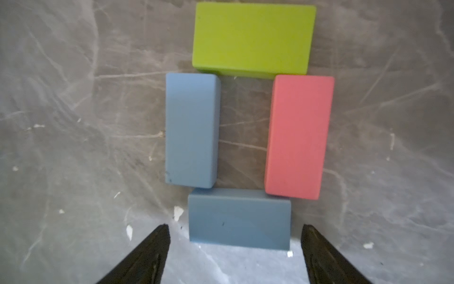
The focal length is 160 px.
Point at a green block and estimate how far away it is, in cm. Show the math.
Position in the image: (253, 39)
Edge pixels: (194, 36), (310, 43)
Size in pixels = √((310 - 194)² + (43 - 36)²) = 116 px
Real size ≈ 5.8 cm
Distance from the camera = focal length × real size / size in pixels = 160 × 5.8 / 116 = 8.0 cm
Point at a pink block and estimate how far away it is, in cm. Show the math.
Position in the image: (301, 99)
Edge pixels: (269, 132), (326, 138)
Size in pixels = √((326 - 269)² + (138 - 132)²) = 57 px
Real size ≈ 2.9 cm
Distance from the camera = focal length × real size / size in pixels = 160 × 2.9 / 57 = 8.1 cm
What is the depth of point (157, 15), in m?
0.096
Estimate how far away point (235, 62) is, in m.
0.082
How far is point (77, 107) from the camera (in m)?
0.110
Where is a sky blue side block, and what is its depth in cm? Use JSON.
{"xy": [193, 91], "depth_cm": 8.6}
